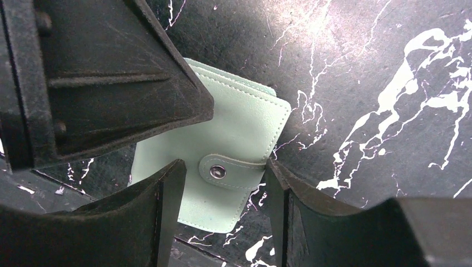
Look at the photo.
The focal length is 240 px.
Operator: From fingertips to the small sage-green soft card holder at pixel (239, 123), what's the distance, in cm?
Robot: 2.8
